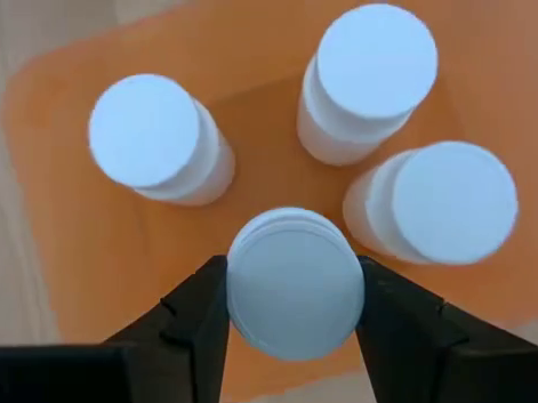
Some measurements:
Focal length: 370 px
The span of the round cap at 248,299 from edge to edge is 33 mm.
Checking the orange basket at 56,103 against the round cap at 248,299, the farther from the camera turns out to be the orange basket.
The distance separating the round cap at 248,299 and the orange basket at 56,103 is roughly 172 mm.
